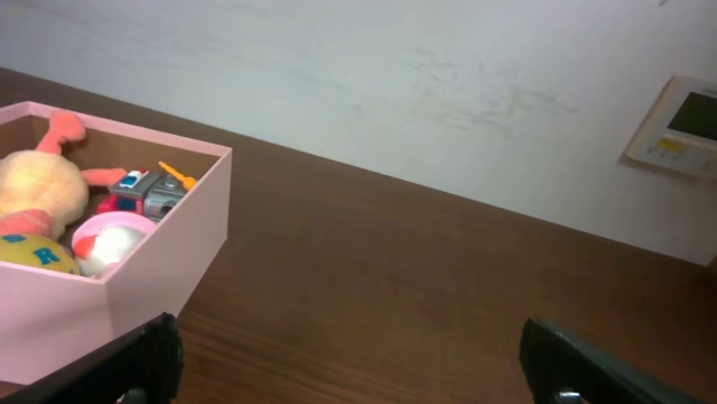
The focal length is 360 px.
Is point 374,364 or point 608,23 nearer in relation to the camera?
point 374,364

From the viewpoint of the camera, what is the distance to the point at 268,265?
14.52 inches

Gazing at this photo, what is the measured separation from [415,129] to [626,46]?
30.5cm

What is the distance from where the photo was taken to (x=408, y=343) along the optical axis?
323 mm

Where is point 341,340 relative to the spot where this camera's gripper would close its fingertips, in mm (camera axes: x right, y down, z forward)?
(-12, 85, 215)

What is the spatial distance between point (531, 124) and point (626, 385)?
56.5cm

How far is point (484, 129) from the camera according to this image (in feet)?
1.88

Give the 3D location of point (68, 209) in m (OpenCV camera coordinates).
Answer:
(-0.244, 0.007, 0.307)

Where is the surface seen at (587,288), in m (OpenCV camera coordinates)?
(0.303, 0.115, 0.471)

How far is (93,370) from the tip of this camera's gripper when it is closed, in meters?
0.06

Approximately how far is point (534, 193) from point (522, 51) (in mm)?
231

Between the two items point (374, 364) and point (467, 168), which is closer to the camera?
point (374, 364)

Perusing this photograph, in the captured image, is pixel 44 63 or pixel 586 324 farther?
pixel 44 63

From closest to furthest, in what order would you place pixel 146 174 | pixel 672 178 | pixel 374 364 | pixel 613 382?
pixel 613 382 → pixel 374 364 → pixel 146 174 → pixel 672 178

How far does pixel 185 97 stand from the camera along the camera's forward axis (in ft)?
2.08

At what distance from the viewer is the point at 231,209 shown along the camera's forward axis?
0.44m

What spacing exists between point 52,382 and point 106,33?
72.4cm

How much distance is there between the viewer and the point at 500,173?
60.3 cm

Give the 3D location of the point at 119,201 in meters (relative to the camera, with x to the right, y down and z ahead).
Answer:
(-0.198, 0.001, 0.303)

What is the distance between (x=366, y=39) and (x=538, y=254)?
402 millimetres

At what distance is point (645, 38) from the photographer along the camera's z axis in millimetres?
481

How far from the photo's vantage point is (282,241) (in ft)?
1.33

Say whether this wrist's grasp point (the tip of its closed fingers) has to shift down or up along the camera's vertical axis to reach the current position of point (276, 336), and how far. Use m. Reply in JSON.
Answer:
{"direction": "down", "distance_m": 0.076}

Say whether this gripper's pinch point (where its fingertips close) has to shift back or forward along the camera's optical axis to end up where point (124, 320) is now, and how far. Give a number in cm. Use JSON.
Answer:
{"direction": "forward", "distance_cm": 10.6}

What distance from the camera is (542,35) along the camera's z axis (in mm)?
500

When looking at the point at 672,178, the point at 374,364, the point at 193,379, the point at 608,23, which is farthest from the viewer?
the point at 672,178

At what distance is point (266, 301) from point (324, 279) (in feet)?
0.22
